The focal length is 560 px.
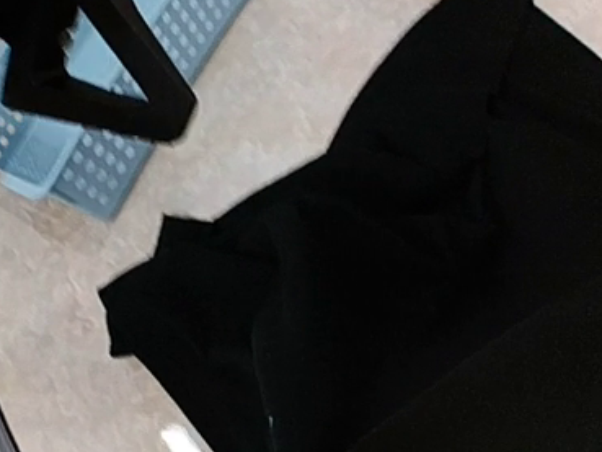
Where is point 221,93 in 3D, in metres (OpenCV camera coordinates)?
(-0.069, -0.113, 0.466)

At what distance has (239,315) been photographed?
1.183 ft

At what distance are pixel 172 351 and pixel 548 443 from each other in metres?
0.246

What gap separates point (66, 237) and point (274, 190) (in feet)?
0.687

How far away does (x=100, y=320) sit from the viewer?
0.416 meters

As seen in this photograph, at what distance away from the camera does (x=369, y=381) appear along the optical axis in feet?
0.972

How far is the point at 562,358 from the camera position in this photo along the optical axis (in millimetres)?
255

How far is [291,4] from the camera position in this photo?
486 millimetres

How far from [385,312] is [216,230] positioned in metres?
0.147

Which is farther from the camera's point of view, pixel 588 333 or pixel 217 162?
pixel 217 162

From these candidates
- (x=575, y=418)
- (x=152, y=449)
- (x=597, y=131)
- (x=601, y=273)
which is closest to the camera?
(x=575, y=418)

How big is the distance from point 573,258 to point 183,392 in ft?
0.855

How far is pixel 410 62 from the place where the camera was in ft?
1.295

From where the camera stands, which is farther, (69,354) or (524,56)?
(69,354)

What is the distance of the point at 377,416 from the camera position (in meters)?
0.285

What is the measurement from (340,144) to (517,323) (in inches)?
6.85

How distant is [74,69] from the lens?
56.2 cm

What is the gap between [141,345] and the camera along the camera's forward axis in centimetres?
37.6

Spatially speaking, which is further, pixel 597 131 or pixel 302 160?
pixel 302 160

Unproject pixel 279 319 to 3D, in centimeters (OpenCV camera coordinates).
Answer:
(-1.3, 5.6, 33.2)

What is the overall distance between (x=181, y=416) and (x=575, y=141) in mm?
316

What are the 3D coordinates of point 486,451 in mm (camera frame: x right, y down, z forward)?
(91, 110, 247)

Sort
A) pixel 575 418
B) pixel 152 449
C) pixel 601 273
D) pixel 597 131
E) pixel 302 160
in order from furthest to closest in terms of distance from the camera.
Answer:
pixel 302 160 → pixel 152 449 → pixel 597 131 → pixel 601 273 → pixel 575 418
